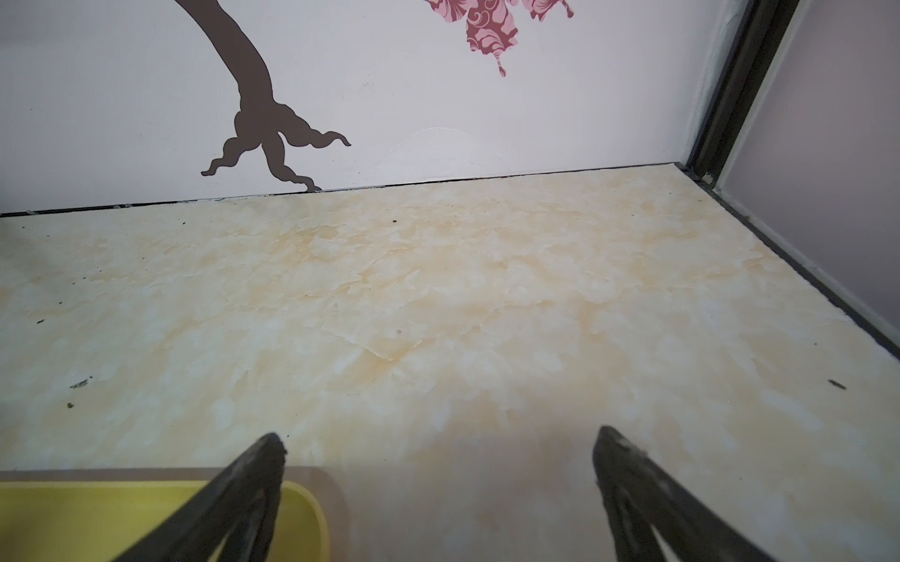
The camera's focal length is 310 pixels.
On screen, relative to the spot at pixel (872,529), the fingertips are higher.
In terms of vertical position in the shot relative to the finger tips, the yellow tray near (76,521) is further down.
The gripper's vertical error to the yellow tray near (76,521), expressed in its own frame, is 10.8 cm down.
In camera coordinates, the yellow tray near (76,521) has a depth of 17.6 cm.
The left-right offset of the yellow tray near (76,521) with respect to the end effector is 20.3 cm to the left.
